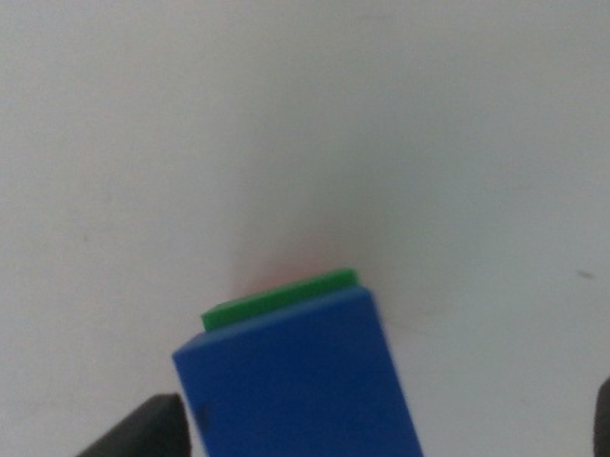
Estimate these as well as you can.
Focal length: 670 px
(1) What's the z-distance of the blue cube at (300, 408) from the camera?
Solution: Around 19.4 centimetres.
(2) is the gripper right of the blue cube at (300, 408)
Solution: Yes.
